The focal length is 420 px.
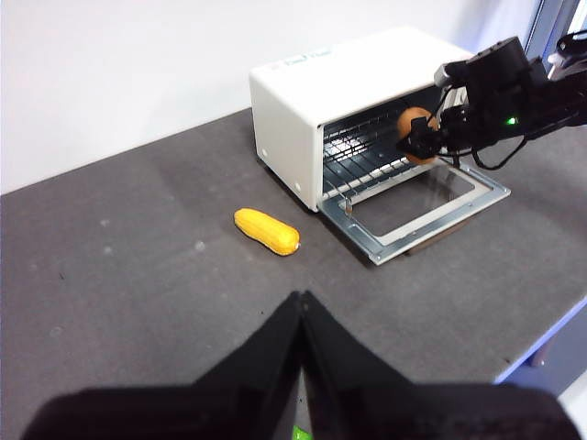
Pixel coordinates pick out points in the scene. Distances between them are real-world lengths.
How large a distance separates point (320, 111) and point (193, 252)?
0.303 metres

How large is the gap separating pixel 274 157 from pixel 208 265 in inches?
8.96

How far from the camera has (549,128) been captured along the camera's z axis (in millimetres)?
502

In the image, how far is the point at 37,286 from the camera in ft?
2.094

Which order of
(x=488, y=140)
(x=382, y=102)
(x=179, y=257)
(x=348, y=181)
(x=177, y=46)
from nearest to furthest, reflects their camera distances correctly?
(x=488, y=140) < (x=382, y=102) < (x=179, y=257) < (x=348, y=181) < (x=177, y=46)

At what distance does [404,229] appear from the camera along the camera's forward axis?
2.092 ft

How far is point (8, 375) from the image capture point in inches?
21.18

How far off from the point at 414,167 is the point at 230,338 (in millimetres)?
454

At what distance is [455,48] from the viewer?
70.8 cm

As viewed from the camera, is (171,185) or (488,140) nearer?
(488,140)

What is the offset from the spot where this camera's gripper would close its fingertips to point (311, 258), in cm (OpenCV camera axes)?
(1.6, 3.1, 53.4)

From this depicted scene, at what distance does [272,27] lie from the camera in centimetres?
92.6

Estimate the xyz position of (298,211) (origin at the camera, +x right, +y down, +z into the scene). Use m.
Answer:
(-0.003, -0.016, 0.734)

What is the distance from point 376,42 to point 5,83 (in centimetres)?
63.1

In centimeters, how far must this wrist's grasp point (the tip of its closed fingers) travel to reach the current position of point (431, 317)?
49.9

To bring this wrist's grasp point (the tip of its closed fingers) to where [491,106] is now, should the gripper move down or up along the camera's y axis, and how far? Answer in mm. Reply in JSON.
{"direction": "up", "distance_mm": 173}

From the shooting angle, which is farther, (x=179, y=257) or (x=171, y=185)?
(x=171, y=185)

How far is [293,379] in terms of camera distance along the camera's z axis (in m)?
0.105

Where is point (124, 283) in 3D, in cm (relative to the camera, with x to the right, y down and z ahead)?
(-26.8, 9.6, 63.8)

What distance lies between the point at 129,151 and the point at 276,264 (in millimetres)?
449

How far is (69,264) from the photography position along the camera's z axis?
2.191ft

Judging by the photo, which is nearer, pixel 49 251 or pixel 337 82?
pixel 337 82

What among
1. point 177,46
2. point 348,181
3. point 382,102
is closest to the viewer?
point 382,102

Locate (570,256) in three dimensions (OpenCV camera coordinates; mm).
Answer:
(416, 55, 644)

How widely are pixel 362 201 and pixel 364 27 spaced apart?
575 millimetres

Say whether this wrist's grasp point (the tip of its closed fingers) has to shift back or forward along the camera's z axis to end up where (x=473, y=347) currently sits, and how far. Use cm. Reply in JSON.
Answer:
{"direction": "forward", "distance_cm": 42.1}

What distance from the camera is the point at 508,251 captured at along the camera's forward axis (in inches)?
25.80
